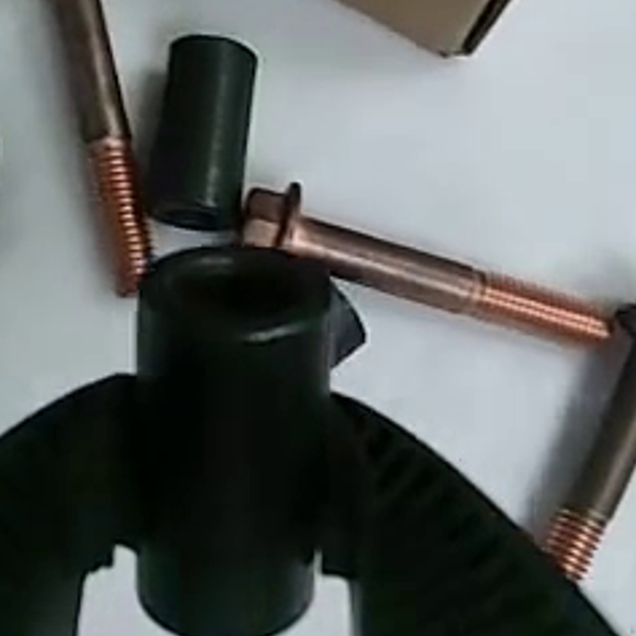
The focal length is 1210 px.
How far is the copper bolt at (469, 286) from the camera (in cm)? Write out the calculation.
Physical size: about 7.1 cm
Edges: (248, 204), (608, 338)
Size in pixels = sqrt((608 - 248)^2 + (338 - 204)^2) = 384 px
Distance = focal length * physical size / size in pixels = 1210 * 7.1 / 384 = 22.4 cm
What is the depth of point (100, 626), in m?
0.21
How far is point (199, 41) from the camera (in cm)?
22.6
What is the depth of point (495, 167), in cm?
23.8
